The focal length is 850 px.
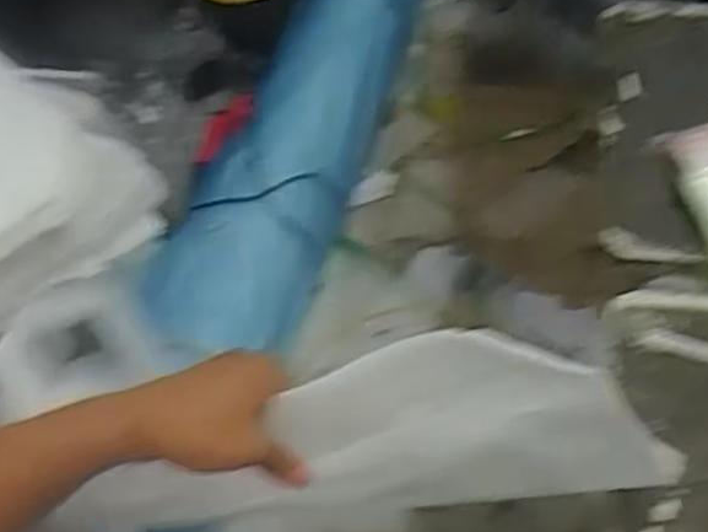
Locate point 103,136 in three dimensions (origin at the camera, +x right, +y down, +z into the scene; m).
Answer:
(-0.250, -0.129, 0.893)

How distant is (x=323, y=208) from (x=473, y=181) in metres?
0.38

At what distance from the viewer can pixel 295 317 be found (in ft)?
5.51

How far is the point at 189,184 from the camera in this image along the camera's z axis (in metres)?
1.67

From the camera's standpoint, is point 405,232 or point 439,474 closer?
point 439,474

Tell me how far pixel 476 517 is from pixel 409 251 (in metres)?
0.61

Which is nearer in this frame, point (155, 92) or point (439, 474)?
point (439, 474)

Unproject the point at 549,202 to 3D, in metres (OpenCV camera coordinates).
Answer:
(0.421, -0.138, 1.816)

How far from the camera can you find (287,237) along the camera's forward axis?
64.89 inches

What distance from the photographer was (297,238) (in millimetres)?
1651

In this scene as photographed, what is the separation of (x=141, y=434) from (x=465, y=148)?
5.279 feet

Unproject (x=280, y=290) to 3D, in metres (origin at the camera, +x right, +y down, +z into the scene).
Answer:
(-0.140, 0.048, 1.663)

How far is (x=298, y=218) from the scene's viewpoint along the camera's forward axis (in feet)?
5.52

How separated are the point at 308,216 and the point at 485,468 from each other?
120.4 cm

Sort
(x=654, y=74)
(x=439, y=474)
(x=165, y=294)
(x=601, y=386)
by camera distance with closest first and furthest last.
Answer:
(x=601, y=386) < (x=439, y=474) < (x=654, y=74) < (x=165, y=294)

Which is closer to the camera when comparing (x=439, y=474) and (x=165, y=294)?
(x=439, y=474)

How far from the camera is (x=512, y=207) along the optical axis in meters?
1.81

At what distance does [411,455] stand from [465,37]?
206.4 cm

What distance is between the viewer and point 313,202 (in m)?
1.70

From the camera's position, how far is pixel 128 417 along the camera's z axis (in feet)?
1.59

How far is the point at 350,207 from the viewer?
1.90 meters

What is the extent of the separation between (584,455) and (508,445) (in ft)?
0.16

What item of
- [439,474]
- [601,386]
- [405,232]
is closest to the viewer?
[601,386]
